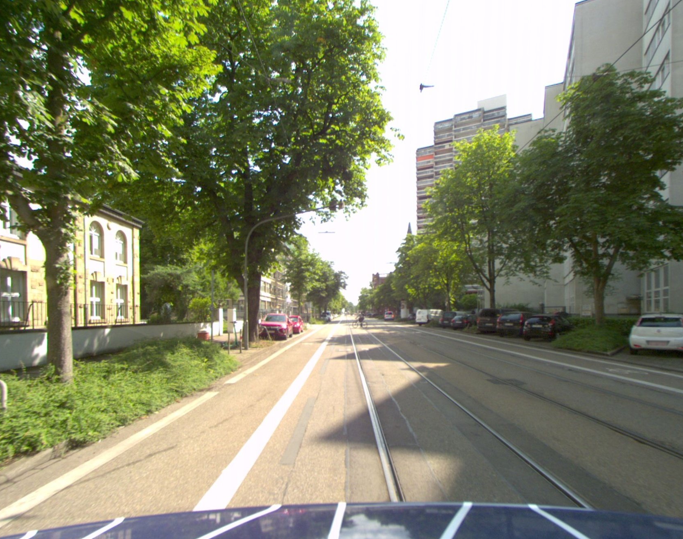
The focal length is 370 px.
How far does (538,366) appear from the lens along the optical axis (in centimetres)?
1077

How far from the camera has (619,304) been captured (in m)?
27.9

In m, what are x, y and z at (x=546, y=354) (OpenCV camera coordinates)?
(7.94, 3.31, 14.01)

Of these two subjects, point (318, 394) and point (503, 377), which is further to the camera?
point (503, 377)

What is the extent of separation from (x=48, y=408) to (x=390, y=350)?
12.4 meters

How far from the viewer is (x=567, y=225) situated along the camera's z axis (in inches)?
579

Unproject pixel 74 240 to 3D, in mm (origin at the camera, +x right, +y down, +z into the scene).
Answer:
(-4162, -433, 5912)

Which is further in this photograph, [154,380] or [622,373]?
[622,373]

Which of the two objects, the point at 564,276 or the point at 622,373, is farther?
the point at 564,276

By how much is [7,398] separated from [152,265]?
30112 millimetres

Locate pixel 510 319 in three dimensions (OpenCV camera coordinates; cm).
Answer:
(1016, 304, 2202)

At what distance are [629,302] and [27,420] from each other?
34.4 m

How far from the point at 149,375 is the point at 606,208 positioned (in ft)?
55.5

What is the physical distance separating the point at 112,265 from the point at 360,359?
18.6m

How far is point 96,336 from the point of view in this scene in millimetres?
12299

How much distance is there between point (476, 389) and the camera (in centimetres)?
756

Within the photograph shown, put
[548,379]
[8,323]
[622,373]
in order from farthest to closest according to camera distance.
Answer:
[8,323] > [622,373] > [548,379]

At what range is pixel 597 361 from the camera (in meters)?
12.2

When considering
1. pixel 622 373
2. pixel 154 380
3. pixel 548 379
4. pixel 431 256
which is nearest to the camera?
pixel 154 380

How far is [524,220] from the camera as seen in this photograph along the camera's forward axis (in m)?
18.1

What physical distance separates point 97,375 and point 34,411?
1.39 m

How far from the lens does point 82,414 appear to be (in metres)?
5.18

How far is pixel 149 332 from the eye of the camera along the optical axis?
51.4ft
